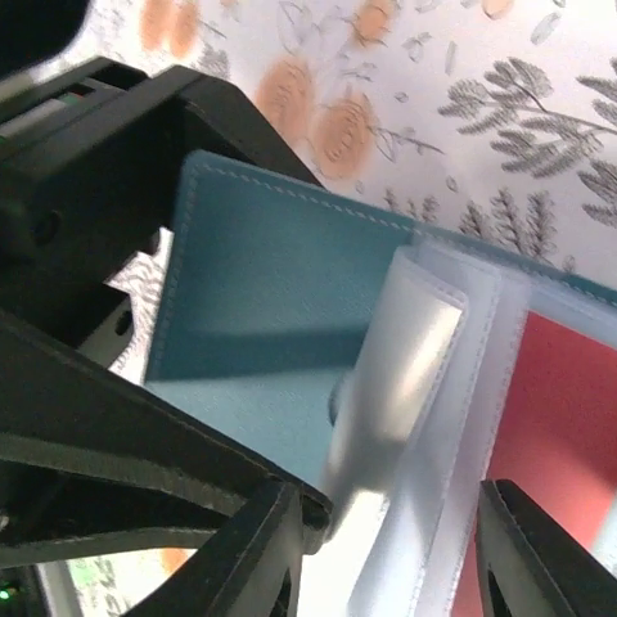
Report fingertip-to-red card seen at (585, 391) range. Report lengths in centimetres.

4.3 centimetres.

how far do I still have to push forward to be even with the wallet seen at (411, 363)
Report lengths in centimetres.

1.9 centimetres.

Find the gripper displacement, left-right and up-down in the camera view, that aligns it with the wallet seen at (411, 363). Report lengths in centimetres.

Right by 0.3 centimetres; up by 1.8 centimetres.

